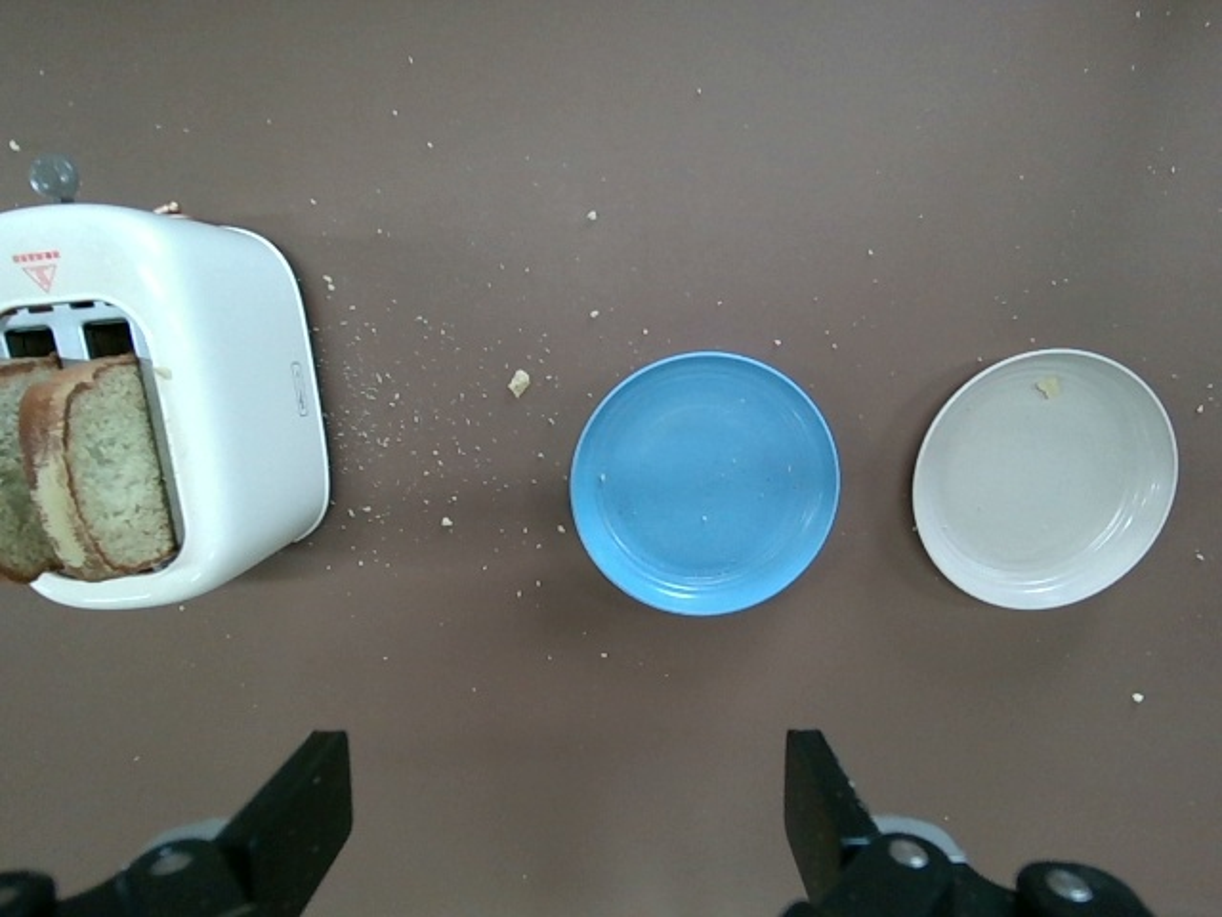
Between the slice and the blue plate located at (707, 469), the tinier object in reality is the slice.
The photo shows the slice, relative to the blue plate located at (707, 469), on the left.
From the blue plate located at (707, 469), the spot where the white toaster located at (100, 281) is lies, in the camera's frame, 34 centimeters to the left, 10 centimeters up and 18 centimeters back.
the blue plate located at (707, 469) is the destination; in depth from the camera, the slice goes farther
Looking at the image, the slice is positioned relative to the white toaster in this vertical direction: down.
